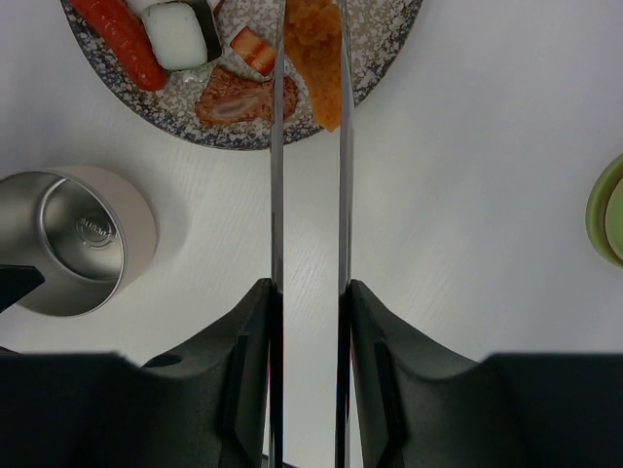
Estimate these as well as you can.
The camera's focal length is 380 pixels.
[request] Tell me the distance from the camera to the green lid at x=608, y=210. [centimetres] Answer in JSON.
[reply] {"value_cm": 30.9}
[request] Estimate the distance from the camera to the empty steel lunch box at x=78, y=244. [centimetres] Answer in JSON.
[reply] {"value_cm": 34.1}
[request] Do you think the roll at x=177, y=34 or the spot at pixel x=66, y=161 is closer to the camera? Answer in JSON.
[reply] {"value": "roll at x=177, y=34"}
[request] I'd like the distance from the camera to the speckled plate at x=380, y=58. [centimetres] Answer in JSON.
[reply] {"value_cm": 28.3}
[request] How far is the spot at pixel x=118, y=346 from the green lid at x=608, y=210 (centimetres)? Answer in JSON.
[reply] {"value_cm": 45.8}
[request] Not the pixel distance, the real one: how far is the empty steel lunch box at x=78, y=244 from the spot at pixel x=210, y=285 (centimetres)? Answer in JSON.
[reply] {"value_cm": 12.4}
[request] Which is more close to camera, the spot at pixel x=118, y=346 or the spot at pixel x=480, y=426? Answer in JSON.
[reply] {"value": "spot at pixel x=480, y=426"}
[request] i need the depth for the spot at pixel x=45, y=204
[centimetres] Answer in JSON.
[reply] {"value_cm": 32.3}
